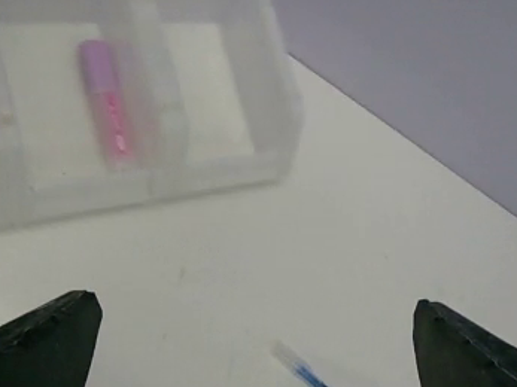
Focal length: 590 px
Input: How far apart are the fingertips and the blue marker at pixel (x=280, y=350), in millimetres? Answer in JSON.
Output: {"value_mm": 384}
